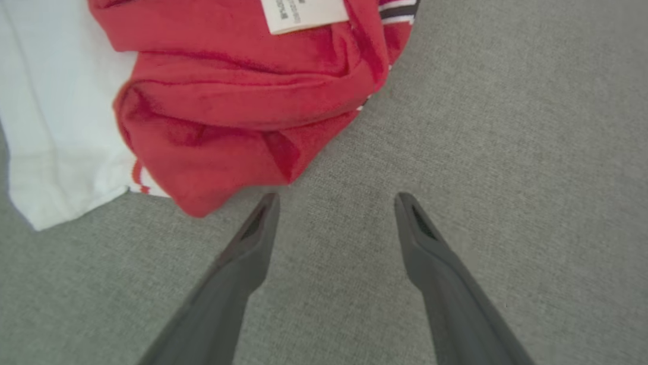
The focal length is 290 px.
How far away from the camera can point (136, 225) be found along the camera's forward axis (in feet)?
0.395

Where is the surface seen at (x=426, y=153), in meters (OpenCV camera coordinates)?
(0.046, -0.013, 0.130)

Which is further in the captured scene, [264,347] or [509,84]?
[509,84]

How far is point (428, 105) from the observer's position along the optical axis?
0.442ft

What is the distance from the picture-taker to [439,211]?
0.125 m

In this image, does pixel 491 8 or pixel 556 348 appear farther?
pixel 491 8

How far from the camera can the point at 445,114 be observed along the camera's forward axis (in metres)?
0.134

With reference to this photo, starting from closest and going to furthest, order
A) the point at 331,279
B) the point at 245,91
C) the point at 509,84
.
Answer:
the point at 245,91 < the point at 331,279 < the point at 509,84

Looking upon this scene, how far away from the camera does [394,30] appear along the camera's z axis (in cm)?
11.6

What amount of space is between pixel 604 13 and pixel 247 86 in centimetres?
22.2

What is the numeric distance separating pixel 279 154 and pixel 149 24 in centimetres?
7.0

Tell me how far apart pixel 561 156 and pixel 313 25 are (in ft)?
0.430

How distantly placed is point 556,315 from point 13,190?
9.28 inches

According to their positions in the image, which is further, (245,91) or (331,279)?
(331,279)

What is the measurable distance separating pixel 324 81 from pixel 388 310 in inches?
3.63

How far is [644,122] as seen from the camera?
14.5cm

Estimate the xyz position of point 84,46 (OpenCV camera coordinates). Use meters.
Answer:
(-0.109, -0.062, 0.129)

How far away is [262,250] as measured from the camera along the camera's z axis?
0.084 metres

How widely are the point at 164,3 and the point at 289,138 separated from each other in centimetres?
7.1

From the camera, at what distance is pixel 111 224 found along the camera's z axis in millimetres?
120

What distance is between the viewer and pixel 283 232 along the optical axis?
4.76 inches

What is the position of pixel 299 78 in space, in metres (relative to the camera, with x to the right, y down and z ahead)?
(-0.008, -0.036, 0.101)

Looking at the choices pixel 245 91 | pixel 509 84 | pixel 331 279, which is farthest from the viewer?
pixel 509 84
